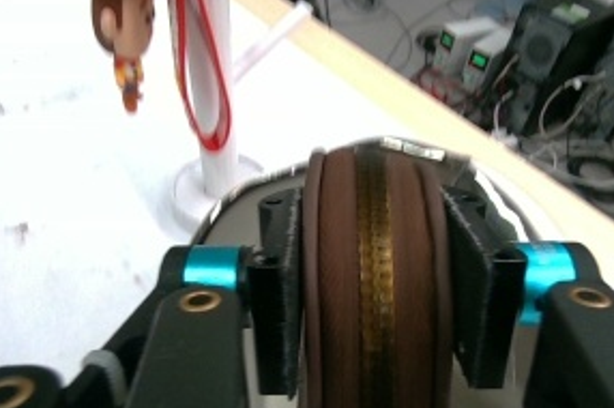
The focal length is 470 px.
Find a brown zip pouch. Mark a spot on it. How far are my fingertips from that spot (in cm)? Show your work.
Where the fingertips would meet: pixel (366, 280), depth ≈ 11.2 cm
Brown zip pouch: pixel (376, 353), depth ≈ 8.8 cm
Ahead = object depth - fingertip depth = 8.8 - 11.2 = -2.4 cm
Right of the fingertips ≈ 0.0 cm
Down from the fingertips ≈ 1.2 cm
Distance = √(ahead² + right² + down²) = √((-2.4)² + 0.0² + 1.2²) = 2.7 cm
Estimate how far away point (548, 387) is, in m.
0.08
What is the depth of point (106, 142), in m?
0.30
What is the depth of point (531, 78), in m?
1.37
